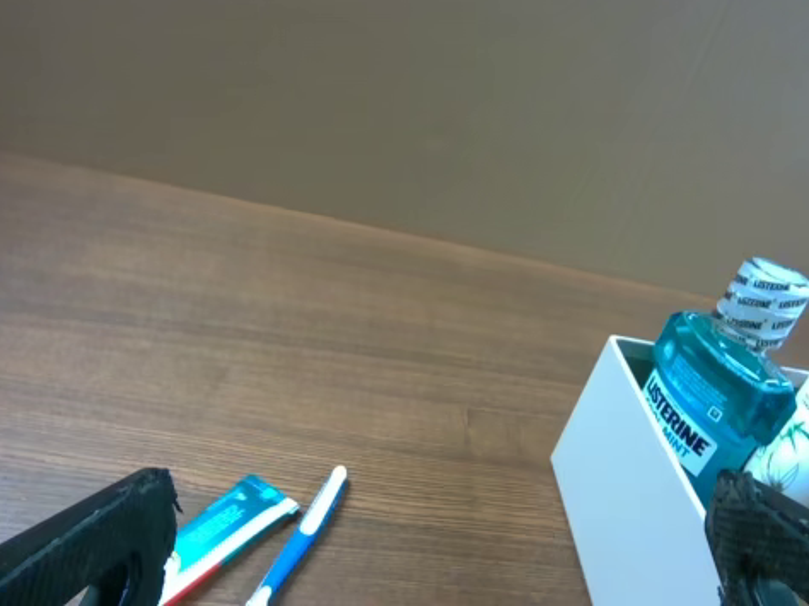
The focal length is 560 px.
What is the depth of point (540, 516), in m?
0.320
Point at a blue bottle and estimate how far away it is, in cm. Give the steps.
Pixel: (719, 390)
Edge pixels: (678, 314), (786, 420)
Size in the image = sqrt((786 - 678)^2 + (420 - 314)^2) = 151 px
Actual size ≈ 6.8 cm
Depth = focal length * actual size / size in the image = 560 * 6.8 / 151 = 25.2 cm
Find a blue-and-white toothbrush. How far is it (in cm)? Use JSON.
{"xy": [325, 504], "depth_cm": 27.9}
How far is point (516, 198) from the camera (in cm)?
59.8
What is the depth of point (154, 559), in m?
0.089
